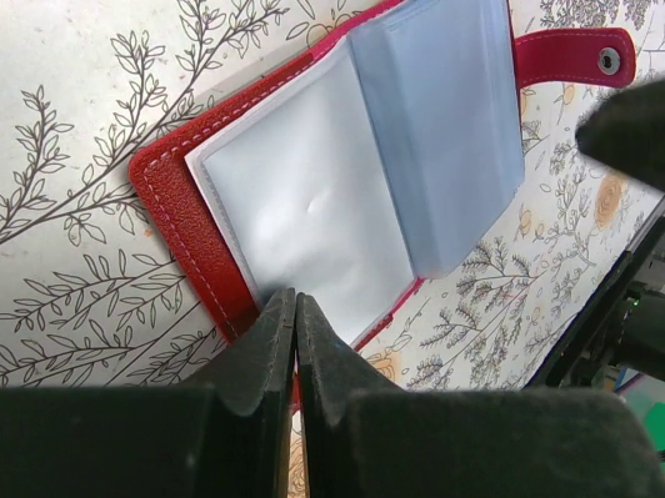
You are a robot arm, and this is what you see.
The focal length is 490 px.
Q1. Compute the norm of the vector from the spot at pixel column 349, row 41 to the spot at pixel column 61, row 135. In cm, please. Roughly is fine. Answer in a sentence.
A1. The estimated distance from the spot at pixel column 61, row 135 to the spot at pixel column 349, row 41 is 8 cm.

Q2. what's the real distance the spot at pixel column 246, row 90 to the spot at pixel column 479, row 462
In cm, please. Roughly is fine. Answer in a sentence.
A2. distance from the spot at pixel column 246, row 90 to the spot at pixel column 479, row 462 is roughly 11 cm

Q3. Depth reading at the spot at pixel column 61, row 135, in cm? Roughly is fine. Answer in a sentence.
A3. In camera coordinates, the spot at pixel column 61, row 135 has a depth of 10 cm.

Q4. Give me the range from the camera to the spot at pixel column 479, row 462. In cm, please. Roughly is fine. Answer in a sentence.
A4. From where the picture was taken, the spot at pixel column 479, row 462 is about 3 cm away.

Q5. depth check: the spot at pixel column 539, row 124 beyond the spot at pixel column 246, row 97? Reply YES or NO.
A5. YES.

